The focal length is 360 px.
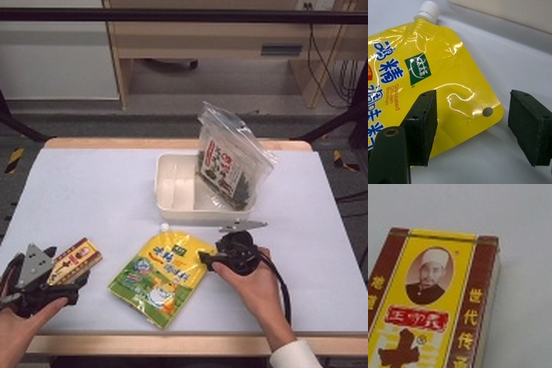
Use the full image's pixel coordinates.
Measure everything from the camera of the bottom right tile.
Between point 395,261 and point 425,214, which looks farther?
point 425,214

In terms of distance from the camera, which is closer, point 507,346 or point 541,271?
point 507,346

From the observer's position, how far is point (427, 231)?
0.618ft

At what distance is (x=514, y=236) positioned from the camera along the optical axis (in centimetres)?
21.0

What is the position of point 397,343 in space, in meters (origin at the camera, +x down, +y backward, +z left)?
(0.028, -0.156, 0.026)

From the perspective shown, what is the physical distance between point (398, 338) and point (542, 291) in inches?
3.04

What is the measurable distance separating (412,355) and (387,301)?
29mm

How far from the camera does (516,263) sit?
199mm

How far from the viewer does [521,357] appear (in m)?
0.171

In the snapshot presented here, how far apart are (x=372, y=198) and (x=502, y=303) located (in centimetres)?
11.9

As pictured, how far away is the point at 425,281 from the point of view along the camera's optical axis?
171mm

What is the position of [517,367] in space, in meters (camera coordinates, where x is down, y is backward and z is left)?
(0.041, -0.169, -0.026)

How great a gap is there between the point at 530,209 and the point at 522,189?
18 mm

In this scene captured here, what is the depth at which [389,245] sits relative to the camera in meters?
0.186

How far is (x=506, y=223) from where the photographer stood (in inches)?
8.51

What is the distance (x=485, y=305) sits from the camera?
16.3 centimetres

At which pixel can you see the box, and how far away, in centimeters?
(424, 345), 15.4 centimeters
